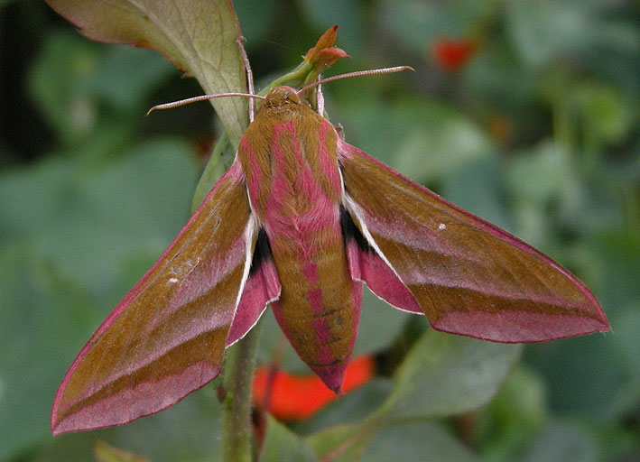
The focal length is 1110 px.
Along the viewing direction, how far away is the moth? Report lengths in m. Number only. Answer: 0.10
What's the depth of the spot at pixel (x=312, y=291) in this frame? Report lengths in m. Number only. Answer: 0.10
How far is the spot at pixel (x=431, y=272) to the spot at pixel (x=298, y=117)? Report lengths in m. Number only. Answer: 0.02
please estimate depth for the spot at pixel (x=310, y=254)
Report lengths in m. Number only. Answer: 0.10
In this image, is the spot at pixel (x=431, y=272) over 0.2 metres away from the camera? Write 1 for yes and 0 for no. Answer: 0
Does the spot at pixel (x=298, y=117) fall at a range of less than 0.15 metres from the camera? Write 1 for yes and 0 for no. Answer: 1
